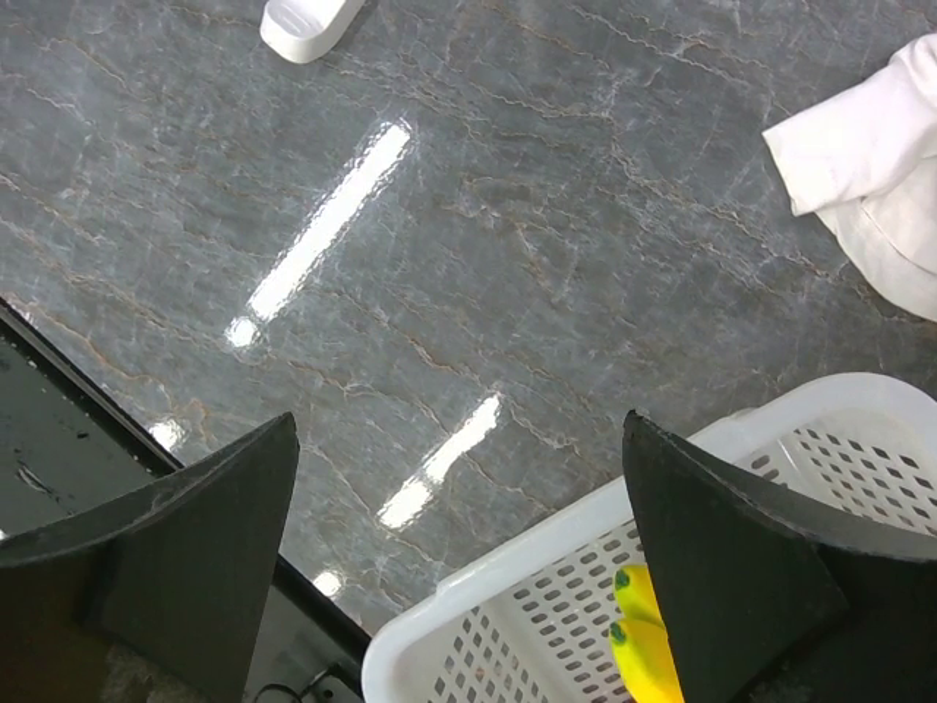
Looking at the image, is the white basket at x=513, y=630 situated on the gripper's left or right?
Confirmed: right.
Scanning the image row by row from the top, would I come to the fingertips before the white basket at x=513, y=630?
Yes.
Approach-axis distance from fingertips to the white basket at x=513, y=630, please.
That'd be 15 mm.
